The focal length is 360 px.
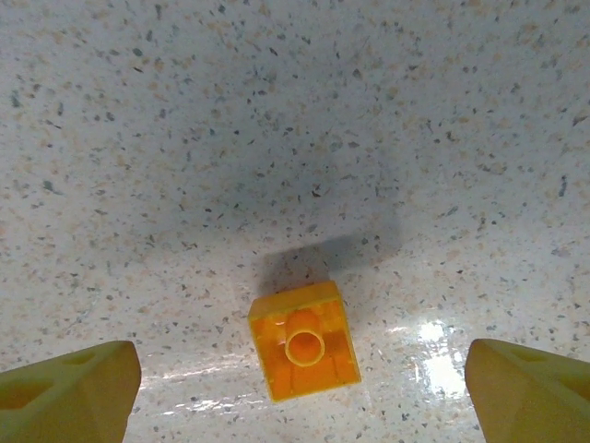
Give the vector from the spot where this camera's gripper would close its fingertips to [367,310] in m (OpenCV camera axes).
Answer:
(0.026, -0.001, 0.048)

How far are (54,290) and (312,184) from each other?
0.354 ft

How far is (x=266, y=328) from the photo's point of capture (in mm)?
131

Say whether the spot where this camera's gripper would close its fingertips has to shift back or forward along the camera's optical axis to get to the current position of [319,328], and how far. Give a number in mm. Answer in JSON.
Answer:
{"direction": "forward", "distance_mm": 34}

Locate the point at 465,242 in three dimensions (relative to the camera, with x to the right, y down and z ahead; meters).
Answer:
(0.064, 0.006, 0.137)

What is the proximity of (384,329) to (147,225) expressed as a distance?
0.328ft

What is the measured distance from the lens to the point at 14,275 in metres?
0.138

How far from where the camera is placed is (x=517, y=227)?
0.136 meters

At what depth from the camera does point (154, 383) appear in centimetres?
14.5

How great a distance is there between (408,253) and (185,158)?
0.090m

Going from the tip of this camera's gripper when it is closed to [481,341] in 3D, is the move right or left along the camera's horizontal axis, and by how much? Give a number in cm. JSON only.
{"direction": "right", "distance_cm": 4.4}

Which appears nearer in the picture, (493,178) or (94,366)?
(94,366)

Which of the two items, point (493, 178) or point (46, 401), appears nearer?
point (46, 401)

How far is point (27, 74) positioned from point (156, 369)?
4.70 inches

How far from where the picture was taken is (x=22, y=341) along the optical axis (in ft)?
0.466

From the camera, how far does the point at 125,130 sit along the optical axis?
130 millimetres

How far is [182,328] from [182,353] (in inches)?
0.43

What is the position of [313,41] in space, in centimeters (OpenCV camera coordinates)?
(0.6, -6.4, 12.5)

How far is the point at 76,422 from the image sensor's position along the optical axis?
70mm

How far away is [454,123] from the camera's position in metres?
0.130

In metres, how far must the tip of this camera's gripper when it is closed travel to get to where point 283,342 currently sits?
0.043

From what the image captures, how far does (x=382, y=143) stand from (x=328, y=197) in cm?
2.8

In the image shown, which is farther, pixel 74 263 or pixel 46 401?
pixel 74 263

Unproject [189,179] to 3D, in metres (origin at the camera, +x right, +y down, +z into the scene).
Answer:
(-0.039, -0.017, 0.133)

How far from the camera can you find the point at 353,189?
0.133 metres
